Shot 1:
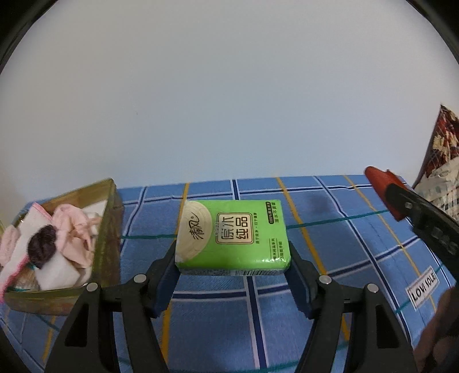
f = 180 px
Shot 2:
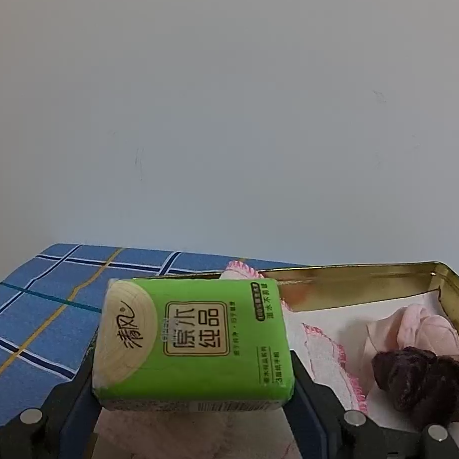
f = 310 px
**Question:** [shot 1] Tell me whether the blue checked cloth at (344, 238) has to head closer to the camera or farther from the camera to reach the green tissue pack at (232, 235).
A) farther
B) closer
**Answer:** B

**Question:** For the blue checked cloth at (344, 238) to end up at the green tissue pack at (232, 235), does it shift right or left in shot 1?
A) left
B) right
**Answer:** A

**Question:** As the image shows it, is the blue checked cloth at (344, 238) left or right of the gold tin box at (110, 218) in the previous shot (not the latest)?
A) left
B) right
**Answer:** B

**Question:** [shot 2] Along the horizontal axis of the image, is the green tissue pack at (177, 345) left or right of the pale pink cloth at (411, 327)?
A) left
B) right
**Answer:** A

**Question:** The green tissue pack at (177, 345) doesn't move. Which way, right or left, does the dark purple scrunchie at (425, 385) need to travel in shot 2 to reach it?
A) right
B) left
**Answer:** B

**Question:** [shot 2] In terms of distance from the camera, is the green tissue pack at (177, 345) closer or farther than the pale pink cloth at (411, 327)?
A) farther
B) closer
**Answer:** B

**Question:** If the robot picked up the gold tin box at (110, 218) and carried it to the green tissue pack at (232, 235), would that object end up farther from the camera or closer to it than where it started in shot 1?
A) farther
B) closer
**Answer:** B

